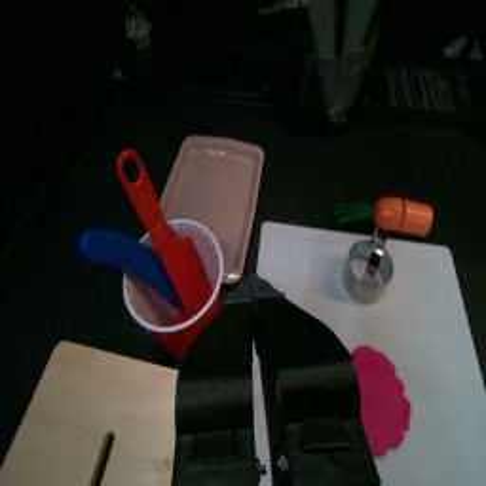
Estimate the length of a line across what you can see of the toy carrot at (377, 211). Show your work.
True size ≈ 12.1 cm
Edge pixels: (339, 205), (431, 220)
Size in pixels = sqrt((431 - 339)^2 + (220 - 205)^2) = 93 px
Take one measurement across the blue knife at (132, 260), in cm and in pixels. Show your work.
True size ≈ 9.0 cm
Edge pixels: (82, 234), (168, 279)
Size in pixels = sqrt((168 - 82)^2 + (279 - 234)^2) = 97 px
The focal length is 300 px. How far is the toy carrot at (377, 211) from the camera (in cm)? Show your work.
Distance = focal length * true size / size in pixels = 300 * 12.1 / 93 = 39.0 cm
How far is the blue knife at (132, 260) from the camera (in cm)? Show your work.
Distance = focal length * true size / size in pixels = 300 * 9.0 / 97 = 27.8 cm
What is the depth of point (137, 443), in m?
0.219
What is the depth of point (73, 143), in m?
0.498
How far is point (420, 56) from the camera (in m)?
0.578
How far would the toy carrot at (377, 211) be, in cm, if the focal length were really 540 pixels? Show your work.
Distance = focal length * true size / size in pixels = 540 * 12.1 / 93 = 70.3 cm
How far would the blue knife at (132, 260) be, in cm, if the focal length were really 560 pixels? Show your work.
Distance = focal length * true size / size in pixels = 560 * 9.0 / 97 = 52.0 cm
